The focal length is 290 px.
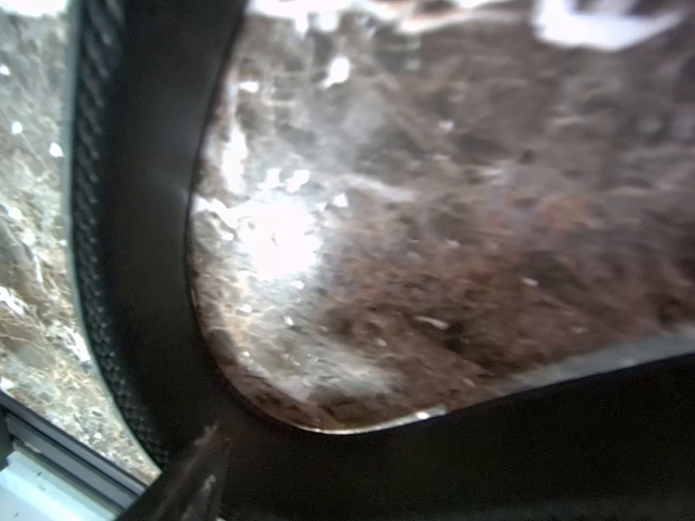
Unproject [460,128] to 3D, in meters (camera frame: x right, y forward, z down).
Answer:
(0.025, 0.066, -0.027)

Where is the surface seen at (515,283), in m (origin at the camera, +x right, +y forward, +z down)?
(0.042, 0.076, 0.006)

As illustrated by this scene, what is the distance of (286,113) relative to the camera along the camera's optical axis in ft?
0.24

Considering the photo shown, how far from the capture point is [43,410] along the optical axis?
16.4 cm

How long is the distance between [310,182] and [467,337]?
0.06m

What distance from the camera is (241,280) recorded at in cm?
9.5

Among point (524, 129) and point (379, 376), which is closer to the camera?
point (524, 129)

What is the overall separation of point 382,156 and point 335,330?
5.1 centimetres

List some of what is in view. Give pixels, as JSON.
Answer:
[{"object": "belt", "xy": [145, 225]}]

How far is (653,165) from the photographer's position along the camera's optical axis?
6.1cm

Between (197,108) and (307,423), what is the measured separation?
106 mm

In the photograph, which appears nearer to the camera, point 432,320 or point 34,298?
point 432,320

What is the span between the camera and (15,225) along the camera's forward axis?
111 mm

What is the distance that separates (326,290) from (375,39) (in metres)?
0.06

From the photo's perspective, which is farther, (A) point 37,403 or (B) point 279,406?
(A) point 37,403

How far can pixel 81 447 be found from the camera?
0.17 m

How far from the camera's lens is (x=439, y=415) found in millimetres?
96

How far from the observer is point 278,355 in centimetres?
10.3
